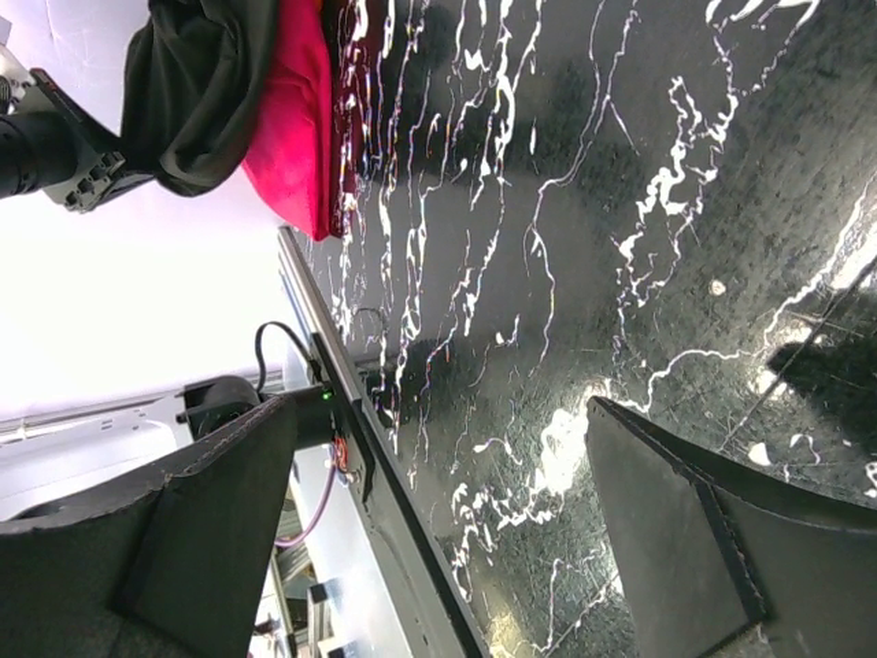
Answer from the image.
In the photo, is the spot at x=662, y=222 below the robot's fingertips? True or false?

false

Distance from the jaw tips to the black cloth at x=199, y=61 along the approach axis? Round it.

~35 cm

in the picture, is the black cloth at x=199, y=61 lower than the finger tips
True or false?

false

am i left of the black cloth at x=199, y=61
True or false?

false

